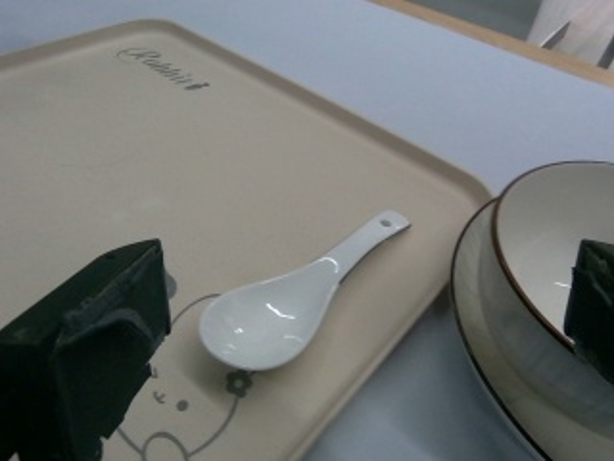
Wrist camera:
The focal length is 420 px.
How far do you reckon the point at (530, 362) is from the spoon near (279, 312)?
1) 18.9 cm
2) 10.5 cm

2

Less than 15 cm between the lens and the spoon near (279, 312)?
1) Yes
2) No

2

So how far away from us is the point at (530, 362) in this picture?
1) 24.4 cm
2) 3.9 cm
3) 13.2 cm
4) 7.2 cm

3

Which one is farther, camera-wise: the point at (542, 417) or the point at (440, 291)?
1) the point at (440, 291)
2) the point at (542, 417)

1

